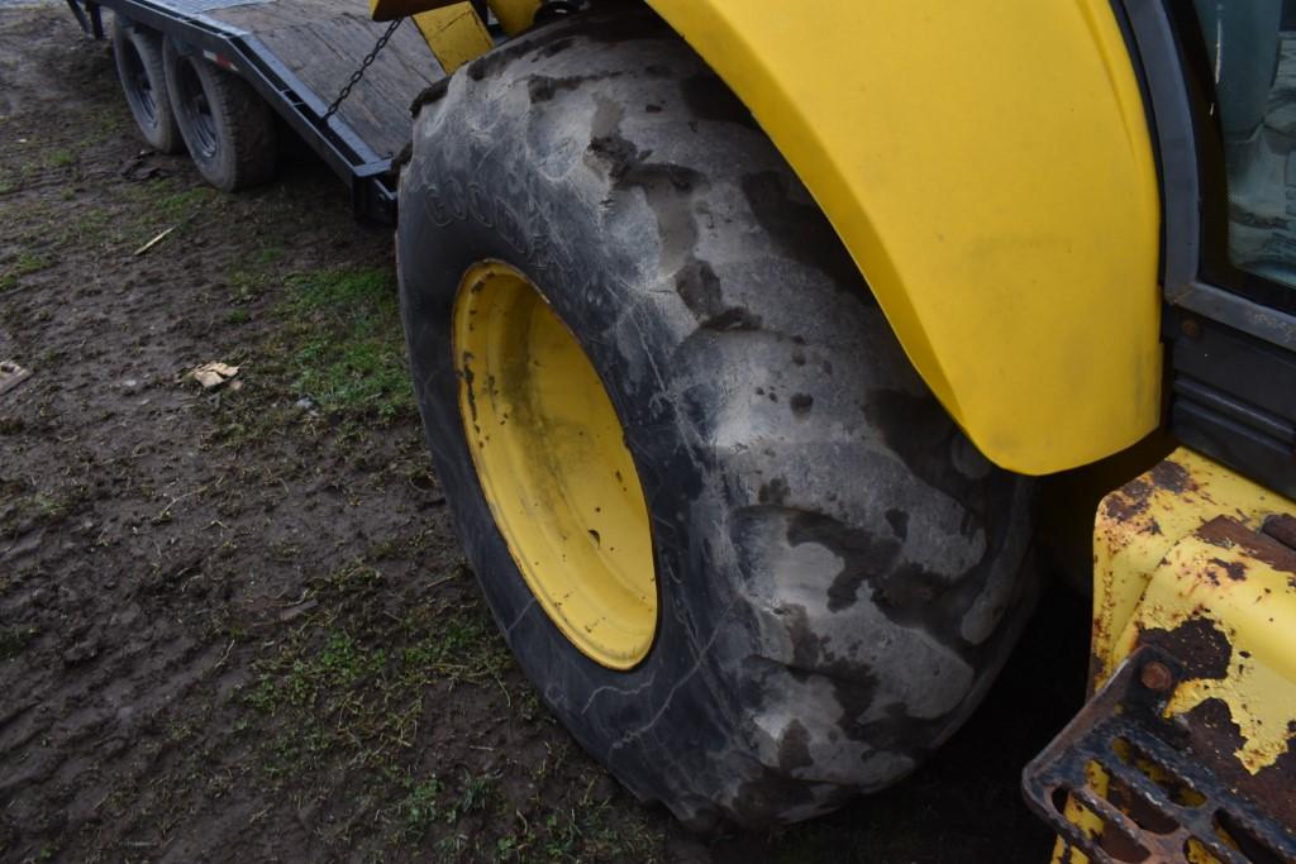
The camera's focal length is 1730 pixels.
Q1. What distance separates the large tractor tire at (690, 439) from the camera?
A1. around 2.46 meters

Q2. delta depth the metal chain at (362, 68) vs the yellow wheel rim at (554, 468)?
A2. around 1.51 meters

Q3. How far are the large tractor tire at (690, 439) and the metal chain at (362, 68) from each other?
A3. around 2.71 meters

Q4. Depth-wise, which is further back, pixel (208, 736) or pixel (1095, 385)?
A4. pixel (208, 736)

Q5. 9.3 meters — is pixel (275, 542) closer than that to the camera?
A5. yes

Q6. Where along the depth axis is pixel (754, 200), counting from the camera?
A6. around 2.46 meters

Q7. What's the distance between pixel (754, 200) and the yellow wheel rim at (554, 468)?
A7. around 0.99 meters

